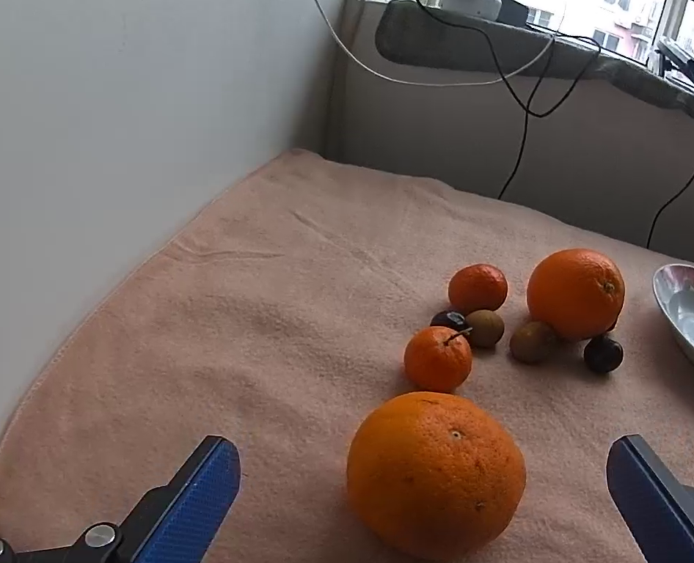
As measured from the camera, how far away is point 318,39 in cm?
48.7

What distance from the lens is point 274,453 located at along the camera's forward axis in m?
0.20

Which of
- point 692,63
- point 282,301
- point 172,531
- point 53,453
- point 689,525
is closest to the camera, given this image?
point 689,525

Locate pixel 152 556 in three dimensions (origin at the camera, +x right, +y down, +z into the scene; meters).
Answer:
(-0.039, 0.049, 0.067)

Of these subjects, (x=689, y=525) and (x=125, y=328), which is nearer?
(x=689, y=525)

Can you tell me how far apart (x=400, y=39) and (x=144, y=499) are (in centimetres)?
58.3

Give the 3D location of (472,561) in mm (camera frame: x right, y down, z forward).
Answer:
(49, 119, 160)

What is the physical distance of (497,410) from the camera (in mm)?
234

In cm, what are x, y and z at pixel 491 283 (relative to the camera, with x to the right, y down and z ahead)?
(9.5, 0.1, 28.7)

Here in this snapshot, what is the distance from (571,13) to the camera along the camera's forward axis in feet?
3.40

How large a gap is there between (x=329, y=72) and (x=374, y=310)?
0.41m

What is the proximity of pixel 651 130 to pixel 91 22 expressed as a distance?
616mm

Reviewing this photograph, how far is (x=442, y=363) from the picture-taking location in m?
0.23

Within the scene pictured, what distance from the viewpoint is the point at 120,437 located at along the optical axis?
195 millimetres

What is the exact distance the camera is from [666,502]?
6.5 cm

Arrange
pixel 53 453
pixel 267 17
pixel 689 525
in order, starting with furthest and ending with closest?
pixel 267 17 > pixel 53 453 > pixel 689 525

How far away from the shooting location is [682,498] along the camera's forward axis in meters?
0.06

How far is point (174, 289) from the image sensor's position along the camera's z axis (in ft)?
0.94

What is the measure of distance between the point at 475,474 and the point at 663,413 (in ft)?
0.60

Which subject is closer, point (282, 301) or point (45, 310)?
point (45, 310)

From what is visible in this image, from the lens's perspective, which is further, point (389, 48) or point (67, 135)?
point (389, 48)

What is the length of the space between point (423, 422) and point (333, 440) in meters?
0.07

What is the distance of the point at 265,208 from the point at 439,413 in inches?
10.85
